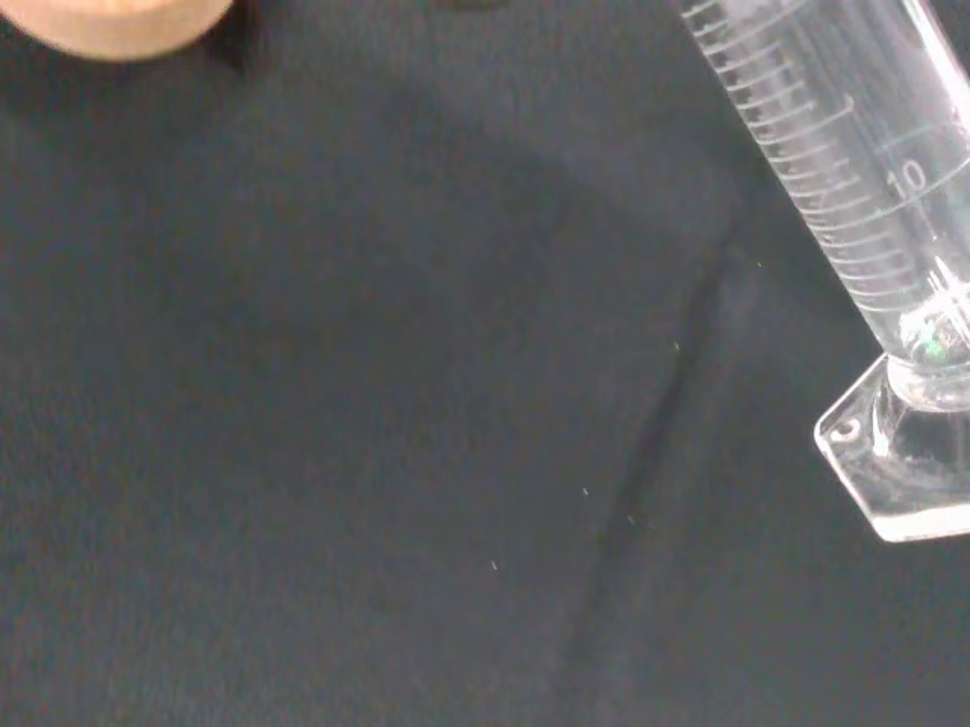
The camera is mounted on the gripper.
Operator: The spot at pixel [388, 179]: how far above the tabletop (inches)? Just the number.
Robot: 0.0
